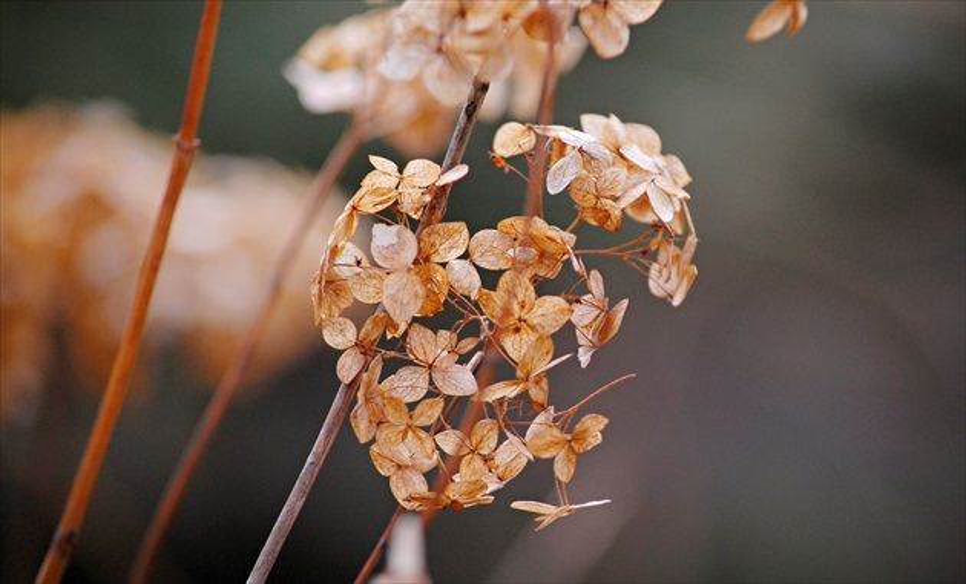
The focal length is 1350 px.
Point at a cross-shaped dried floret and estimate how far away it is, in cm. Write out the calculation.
Pixel: (523, 247)
Opposite edges: (469, 247), (572, 247)
Span in pixels = 572 − 469 = 103 px
Physical span ≈ 2.7 cm
Depth = focal length × physical span ÷ span in pixels = 1350 × 2.7 ÷ 103 = 35.4 cm
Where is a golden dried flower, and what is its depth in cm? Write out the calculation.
Pixel: (595, 319)
Opposite edges: (584, 367), (598, 272)
Span in pixels = √((598 − 584)² + (367 − 272)²) = 96 px
Physical span ≈ 2.6 cm
Depth = focal length × physical span ÷ span in pixels = 1350 × 2.6 ÷ 96 = 36.6 cm
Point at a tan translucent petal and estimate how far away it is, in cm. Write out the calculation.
Pixel: (404, 295)
Opposite edges: (399, 324), (407, 270)
Span in pixels = √((407 − 399)² + (324 − 270)²) = 55 px
Physical span ≈ 1.4 cm
Depth = focal length × physical span ÷ span in pixels = 1350 × 1.4 ÷ 55 = 34.4 cm
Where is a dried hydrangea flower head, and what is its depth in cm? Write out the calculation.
Pixel: (494, 311)
Opposite edges: (371, 456), (647, 127)
Span in pixels = √((647 − 371)² + (456 − 127)²) = 429 px
Physical span ≈ 11.5 cm
Depth = focal length × physical span ÷ span in pixels = 1350 × 11.5 ÷ 429 = 36.2 cm
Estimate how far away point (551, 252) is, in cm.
35.6
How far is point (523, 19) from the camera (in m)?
0.33
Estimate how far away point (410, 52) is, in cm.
34.6
